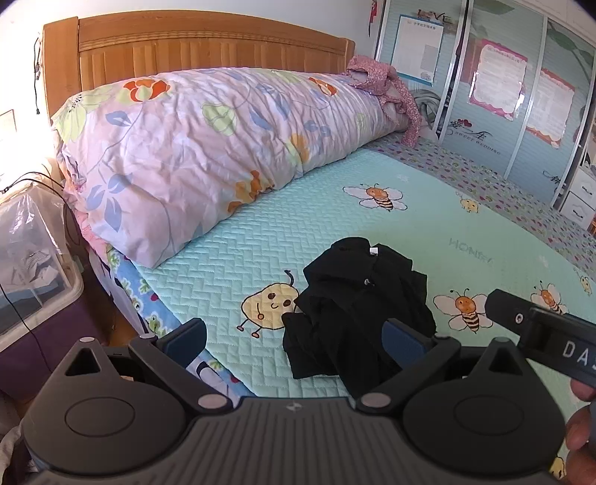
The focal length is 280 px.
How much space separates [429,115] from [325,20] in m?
1.323

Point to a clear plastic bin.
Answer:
(33, 261)

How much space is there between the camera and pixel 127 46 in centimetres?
56.6

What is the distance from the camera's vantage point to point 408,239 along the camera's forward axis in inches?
22.86

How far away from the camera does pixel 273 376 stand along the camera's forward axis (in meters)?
0.305

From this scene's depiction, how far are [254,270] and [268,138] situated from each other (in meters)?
0.308

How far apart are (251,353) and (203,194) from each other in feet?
0.923

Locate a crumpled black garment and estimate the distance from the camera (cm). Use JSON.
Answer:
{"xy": [357, 305], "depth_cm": 28.3}

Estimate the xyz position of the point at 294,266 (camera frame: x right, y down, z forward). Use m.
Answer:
(0.000, 0.028, 0.470)

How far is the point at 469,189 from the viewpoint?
2.981 feet

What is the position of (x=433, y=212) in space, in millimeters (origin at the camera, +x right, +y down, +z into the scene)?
(391, -104, 698)

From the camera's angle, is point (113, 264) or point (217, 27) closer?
point (113, 264)

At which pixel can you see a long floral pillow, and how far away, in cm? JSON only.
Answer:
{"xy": [209, 149], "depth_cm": 46.3}

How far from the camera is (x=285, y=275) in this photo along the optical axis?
0.450m

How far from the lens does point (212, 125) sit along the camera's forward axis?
476 millimetres

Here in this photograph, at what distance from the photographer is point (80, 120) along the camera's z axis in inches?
14.56

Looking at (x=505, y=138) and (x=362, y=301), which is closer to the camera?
(x=362, y=301)

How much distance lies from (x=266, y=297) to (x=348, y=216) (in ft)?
0.996

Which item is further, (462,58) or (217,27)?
(462,58)

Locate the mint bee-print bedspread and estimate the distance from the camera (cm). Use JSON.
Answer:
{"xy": [260, 257], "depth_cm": 47.6}

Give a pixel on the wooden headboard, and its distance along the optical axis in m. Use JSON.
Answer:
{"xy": [194, 49], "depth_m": 0.755}

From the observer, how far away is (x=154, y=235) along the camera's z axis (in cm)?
39.1
